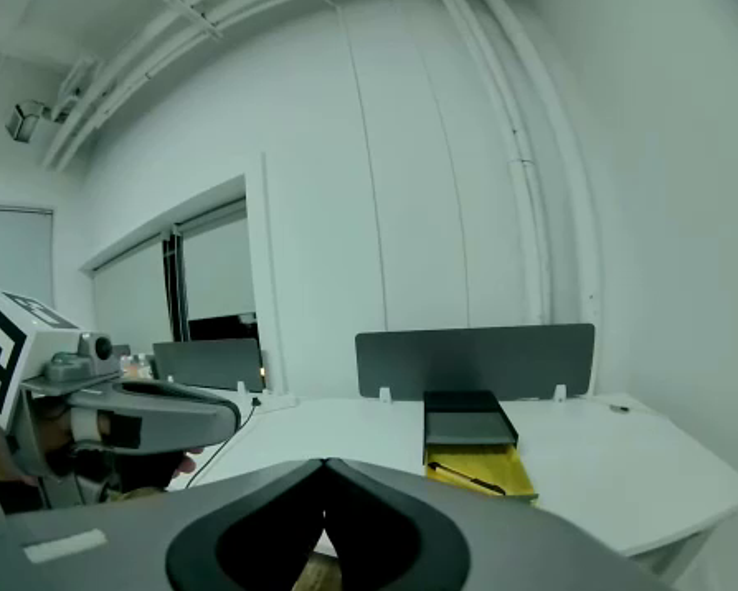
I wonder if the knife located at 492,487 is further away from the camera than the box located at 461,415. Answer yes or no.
no
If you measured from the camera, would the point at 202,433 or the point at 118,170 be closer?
the point at 202,433
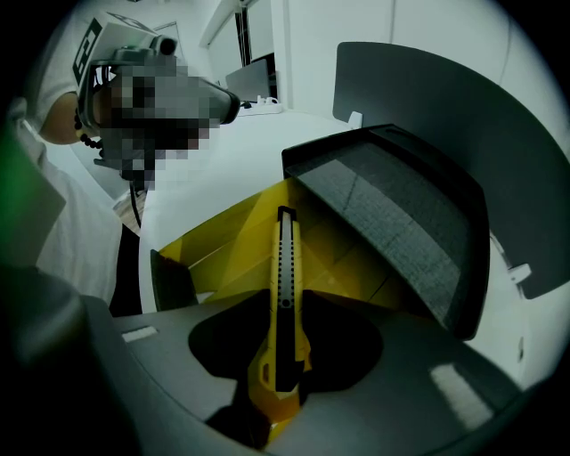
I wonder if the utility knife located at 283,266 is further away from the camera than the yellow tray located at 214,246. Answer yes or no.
no
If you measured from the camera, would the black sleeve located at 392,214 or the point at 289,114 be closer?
the black sleeve located at 392,214
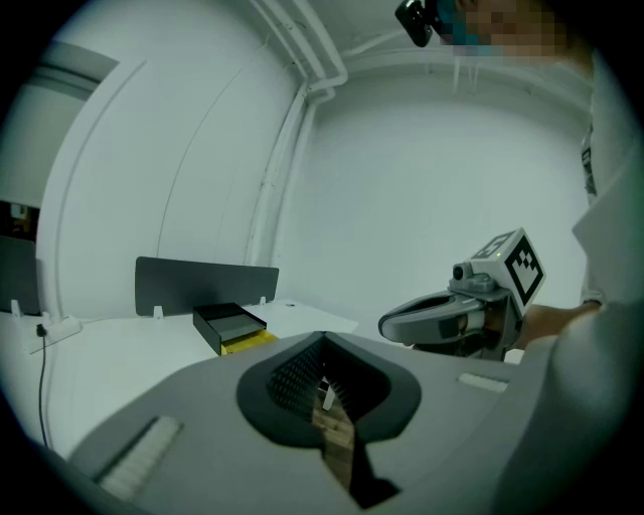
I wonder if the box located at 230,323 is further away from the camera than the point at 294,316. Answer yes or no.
no
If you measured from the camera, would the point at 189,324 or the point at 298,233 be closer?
the point at 189,324
